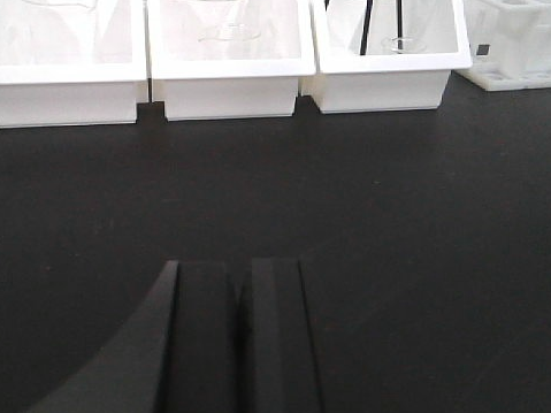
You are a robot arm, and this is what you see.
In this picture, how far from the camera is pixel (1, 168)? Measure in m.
roughly 0.464 meters

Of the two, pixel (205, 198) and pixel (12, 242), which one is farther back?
pixel (205, 198)

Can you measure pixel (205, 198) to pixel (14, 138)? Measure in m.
roughly 0.202 meters

